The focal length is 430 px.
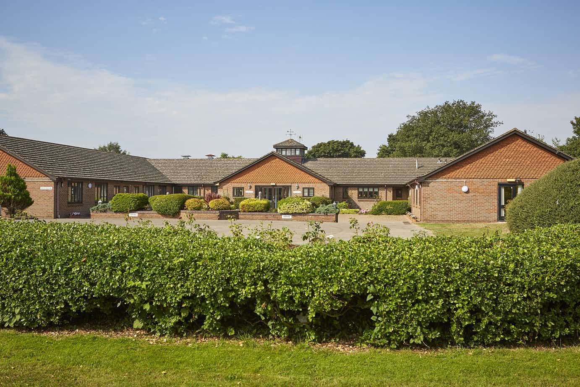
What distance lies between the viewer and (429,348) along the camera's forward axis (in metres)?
5.73

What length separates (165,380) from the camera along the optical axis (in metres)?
4.74

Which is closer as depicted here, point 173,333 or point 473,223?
point 173,333

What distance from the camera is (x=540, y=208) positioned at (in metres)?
11.7

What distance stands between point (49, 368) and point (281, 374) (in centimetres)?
272

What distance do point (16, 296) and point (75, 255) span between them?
3.63 ft

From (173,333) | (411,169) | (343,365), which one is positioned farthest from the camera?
(411,169)

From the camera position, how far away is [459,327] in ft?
18.4

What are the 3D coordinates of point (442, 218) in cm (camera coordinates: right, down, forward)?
(963, 157, 2727)

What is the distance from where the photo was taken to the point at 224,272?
576 centimetres

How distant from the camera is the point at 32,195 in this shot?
95.6 feet

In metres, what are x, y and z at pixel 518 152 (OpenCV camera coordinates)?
(14.05, -2.55, 26.67)

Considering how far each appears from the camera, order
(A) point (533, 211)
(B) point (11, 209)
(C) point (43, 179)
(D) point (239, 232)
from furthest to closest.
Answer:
(C) point (43, 179), (B) point (11, 209), (A) point (533, 211), (D) point (239, 232)

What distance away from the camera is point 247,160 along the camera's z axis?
154ft

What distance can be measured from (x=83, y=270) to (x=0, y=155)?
95.4 ft

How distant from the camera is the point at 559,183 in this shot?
38.1 feet

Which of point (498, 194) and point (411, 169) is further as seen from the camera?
point (411, 169)

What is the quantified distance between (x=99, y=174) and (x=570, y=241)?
3369cm

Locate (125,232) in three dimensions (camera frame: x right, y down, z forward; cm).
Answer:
(-295, 69, 775)

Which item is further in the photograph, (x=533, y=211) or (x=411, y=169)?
(x=411, y=169)

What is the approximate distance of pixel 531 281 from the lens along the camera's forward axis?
547 cm

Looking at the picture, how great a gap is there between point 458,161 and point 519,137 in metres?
3.86

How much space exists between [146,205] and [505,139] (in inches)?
969
